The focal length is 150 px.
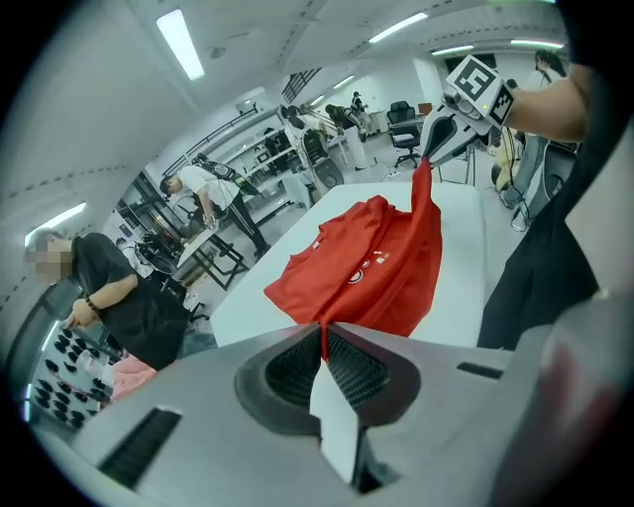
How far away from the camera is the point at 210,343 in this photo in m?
0.630

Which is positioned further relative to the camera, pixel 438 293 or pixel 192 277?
pixel 192 277

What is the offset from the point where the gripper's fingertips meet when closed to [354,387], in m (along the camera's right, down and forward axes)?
(0.013, 0.030, -0.040)

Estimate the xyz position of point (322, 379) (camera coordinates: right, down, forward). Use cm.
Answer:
(0.4, 21.6, 20.2)

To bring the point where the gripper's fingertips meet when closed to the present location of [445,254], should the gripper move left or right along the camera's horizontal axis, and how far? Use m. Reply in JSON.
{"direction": "right", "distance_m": 0.249}

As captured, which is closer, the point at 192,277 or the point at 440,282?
the point at 440,282

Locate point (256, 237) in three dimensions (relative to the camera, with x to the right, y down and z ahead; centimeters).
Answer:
(-86.1, -17.5, 192.8)

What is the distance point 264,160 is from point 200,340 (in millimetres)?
3016

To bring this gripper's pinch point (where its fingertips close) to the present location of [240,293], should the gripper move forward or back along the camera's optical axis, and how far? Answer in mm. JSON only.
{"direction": "forward", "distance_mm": 343}

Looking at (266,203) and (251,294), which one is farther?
(266,203)

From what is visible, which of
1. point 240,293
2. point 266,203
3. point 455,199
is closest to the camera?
point 455,199

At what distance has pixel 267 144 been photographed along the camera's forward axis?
235.9cm

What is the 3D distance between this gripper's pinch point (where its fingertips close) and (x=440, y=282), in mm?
242

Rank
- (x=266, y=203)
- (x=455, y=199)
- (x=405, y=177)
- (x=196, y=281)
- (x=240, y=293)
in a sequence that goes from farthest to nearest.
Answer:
1. (x=266, y=203)
2. (x=196, y=281)
3. (x=405, y=177)
4. (x=240, y=293)
5. (x=455, y=199)

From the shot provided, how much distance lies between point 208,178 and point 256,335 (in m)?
1.763

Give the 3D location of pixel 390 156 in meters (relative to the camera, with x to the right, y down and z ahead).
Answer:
(1.628, -2.142, 2.923)

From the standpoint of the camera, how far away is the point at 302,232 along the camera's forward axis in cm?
55.1

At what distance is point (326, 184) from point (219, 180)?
1.342 meters

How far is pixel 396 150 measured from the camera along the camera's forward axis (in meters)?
3.119

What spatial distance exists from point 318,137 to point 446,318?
2035 millimetres

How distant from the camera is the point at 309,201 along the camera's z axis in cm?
218.3

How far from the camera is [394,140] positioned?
82.50 inches

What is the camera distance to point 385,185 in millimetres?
538

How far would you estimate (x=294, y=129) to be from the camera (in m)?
1.489

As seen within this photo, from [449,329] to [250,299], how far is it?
0.476m

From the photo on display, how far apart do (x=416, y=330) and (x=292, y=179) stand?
7.578ft

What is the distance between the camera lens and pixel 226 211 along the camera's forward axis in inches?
62.41
